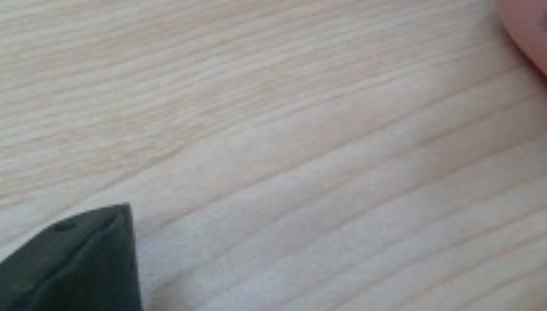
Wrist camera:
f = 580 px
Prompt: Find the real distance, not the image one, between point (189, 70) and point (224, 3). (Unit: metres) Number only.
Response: 0.020

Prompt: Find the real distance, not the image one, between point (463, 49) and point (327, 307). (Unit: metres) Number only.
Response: 0.065

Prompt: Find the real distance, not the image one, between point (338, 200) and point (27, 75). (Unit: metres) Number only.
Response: 0.072

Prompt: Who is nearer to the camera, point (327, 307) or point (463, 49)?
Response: point (327, 307)

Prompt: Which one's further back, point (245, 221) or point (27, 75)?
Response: point (27, 75)

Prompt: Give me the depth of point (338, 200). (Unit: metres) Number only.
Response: 0.108

